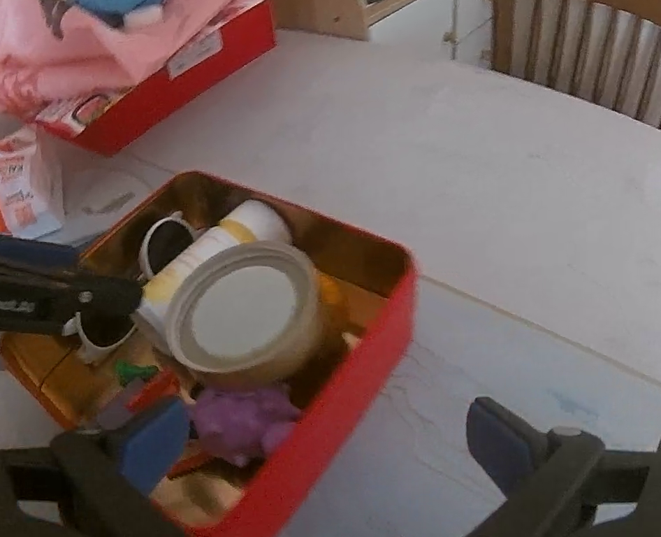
Depth comparison of the red tin located at (x=369, y=365) and the point at (x=530, y=14): the farther is the point at (x=530, y=14).
The estimated depth of the point at (x=20, y=341) from the camera is twenty-seven centimetres.
The distance between the lens and the wooden chair located at (x=592, y=29) is ninety-one centimetres.
Ranking the desk located at (x=585, y=224) and the point at (x=107, y=361) by depth, the farther comes out as the desk located at (x=585, y=224).
As far as I can tell, the point at (x=15, y=329) is seventeen centimetres from the camera.
Seen from the camera, the point at (x=565, y=98) lies at a depth of fifty centimetres.
The distance between the lens and the point at (x=525, y=19) is ninety-seven centimetres.
